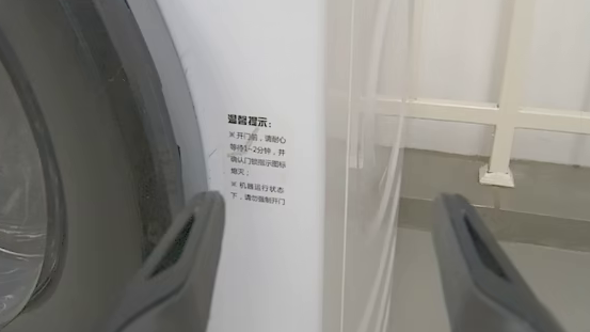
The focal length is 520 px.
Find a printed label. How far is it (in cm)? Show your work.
Position in the image: (256, 156)
Endpoints: (257, 204), (258, 116)
Size in the image = √((258 - 257)² + (204 - 116)²) = 88 px
Physical size ≈ 4.6 cm
Depth = focal length × physical size / size in the image = 520 × 4.6 / 88 = 27.2 cm
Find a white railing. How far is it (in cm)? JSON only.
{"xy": [508, 115], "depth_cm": 110.8}
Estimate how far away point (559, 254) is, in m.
1.045
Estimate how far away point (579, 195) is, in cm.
112.2
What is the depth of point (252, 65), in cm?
24.2
